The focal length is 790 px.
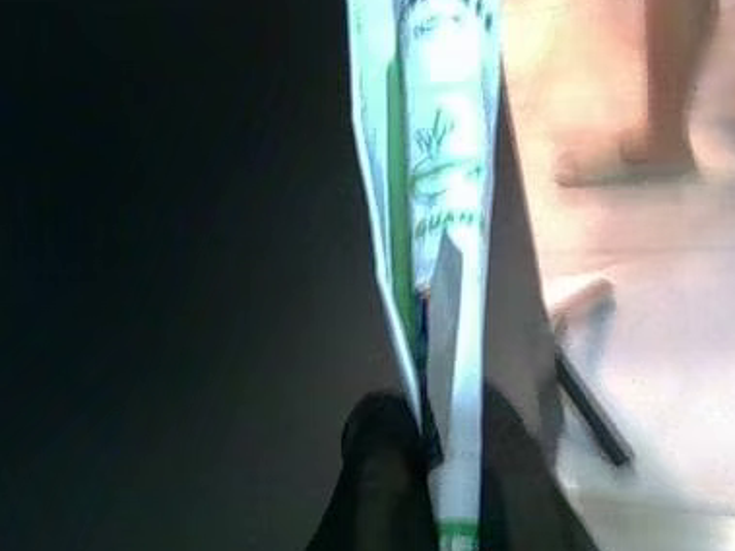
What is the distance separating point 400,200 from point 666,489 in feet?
2.98

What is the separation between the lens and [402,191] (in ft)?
0.35

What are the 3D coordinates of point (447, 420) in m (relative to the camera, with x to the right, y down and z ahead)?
(0.008, 0.015, 0.081)

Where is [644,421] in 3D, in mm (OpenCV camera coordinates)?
(347, 184, 981)

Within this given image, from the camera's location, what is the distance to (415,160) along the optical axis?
0.351ft

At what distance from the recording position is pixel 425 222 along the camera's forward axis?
10.3cm

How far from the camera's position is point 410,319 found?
3.79 inches

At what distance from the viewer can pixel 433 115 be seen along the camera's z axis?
10.8cm

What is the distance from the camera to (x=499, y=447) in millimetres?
78

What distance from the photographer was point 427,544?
0.07 metres

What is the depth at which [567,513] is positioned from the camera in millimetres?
72

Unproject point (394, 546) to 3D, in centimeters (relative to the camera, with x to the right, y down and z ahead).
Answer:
(0.2, 2.4, 6.9)

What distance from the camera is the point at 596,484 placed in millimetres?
935
